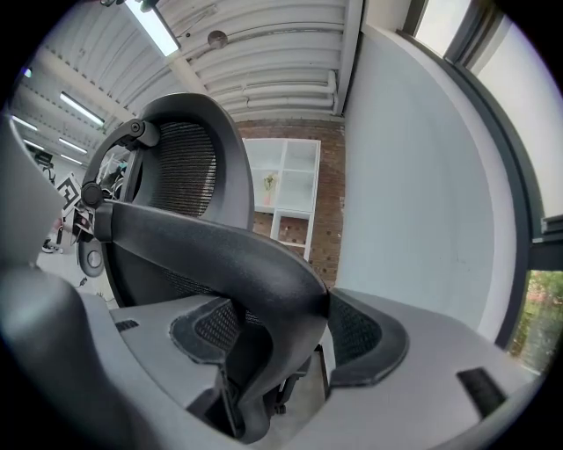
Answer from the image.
the surface at (232, 266)–the surface at (230, 292) distance:
20 mm.
measured depth of the surface at (323, 195):
1278 mm.
farther of the surface at (367, 259) and the surface at (232, 266):
The surface at (367, 259).
spatial distance the surface at (367, 259) to the surface at (312, 156):
1037 mm.
the surface at (323, 195) / the surface at (335, 188) distance:
150 mm.
the surface at (312, 156) camera range:
1204 mm.
the surface at (335, 188) or the surface at (230, 292) in front:
The surface at (230, 292).
